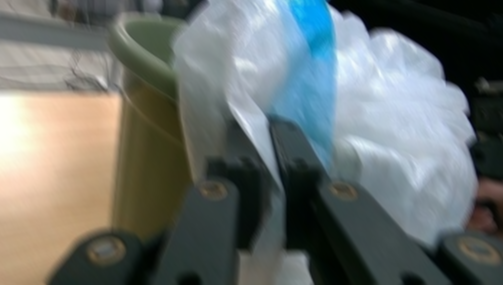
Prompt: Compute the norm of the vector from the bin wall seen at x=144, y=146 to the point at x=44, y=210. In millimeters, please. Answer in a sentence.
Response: distance from the bin wall seen at x=144, y=146 to the point at x=44, y=210 is roughly 205 mm

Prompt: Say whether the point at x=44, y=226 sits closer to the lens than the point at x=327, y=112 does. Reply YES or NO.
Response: NO

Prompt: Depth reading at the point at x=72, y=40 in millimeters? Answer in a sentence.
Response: The z-distance from the camera to the point at x=72, y=40 is 1773 mm.

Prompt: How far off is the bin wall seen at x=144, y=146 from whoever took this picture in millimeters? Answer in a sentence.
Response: The camera is separated from the bin wall seen at x=144, y=146 by 154 mm.

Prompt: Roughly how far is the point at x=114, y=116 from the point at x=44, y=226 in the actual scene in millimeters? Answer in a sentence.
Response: The Euclidean distance from the point at x=114, y=116 to the point at x=44, y=226 measures 260 mm.

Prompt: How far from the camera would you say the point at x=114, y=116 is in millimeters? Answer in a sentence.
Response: The distance from the camera to the point at x=114, y=116 is 499 mm.

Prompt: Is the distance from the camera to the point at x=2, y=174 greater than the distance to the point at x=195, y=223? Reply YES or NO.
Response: YES

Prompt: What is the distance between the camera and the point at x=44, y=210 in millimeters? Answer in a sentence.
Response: Along the camera's viewing axis, the point at x=44, y=210 is 285 mm out.

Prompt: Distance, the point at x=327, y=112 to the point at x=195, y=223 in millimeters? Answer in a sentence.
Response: The vector from the point at x=327, y=112 to the point at x=195, y=223 has a length of 97 mm.

